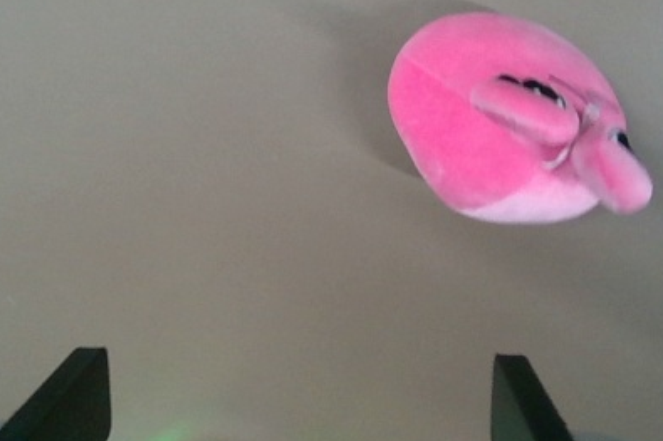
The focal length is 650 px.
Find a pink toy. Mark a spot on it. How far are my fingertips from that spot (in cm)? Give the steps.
Where the fingertips would meet: pixel (301, 393), depth: about 16.4 cm
Pink toy: pixel (507, 116), depth: about 37.3 cm
Forward = object depth - fingertip depth = 37.3 - 16.4 = 20.9 cm
Right of the fingertips: about 10.5 cm
Down from the fingertips: about -8.0 cm
Total distance = sqrt(forward^2 + right^2 + down^2) = sqrt(20.9^2 + 10.5^2 + (-8.0)^2) = 24.7 cm
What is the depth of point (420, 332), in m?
0.620
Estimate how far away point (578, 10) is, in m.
0.528
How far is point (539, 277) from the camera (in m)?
0.594
